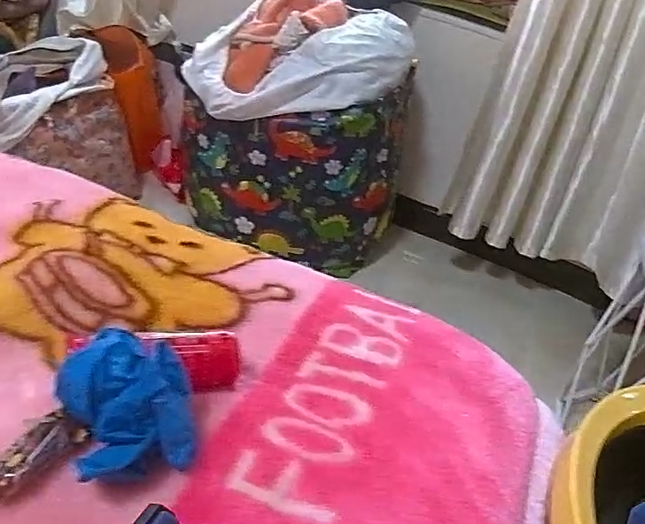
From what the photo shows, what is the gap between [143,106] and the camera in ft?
4.91

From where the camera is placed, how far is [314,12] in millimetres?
1052

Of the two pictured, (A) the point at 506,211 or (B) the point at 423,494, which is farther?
(A) the point at 506,211

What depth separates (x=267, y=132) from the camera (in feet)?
3.60

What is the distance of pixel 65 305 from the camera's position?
11.93 inches

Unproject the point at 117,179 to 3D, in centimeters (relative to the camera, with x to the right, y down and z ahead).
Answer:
(-54.7, -23.5, 138.1)

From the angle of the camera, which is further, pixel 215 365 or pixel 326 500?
pixel 215 365

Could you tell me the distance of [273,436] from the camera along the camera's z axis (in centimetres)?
25.5

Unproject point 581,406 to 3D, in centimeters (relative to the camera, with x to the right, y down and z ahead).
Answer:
(55.6, 30.0, 105.0)

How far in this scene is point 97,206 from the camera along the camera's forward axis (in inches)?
15.66

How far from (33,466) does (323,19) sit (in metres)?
1.04

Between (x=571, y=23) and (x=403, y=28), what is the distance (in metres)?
0.37

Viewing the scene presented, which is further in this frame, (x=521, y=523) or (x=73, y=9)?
(x=73, y=9)

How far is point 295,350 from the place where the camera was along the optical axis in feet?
1.04

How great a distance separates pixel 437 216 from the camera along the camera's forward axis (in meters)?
1.51

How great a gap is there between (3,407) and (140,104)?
55.26 inches

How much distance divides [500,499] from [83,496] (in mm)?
202

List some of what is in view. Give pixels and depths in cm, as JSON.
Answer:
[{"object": "dinosaur-print laundry basket", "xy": [301, 189], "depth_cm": 115.5}, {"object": "crumpled blue bag", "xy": [128, 402], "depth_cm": 21.1}, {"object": "dark candy wrapper", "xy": [22, 459], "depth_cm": 19.7}, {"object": "pink blanket", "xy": [363, 508], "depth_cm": 22.8}, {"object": "red wrapper", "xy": [208, 358], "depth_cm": 26.6}]
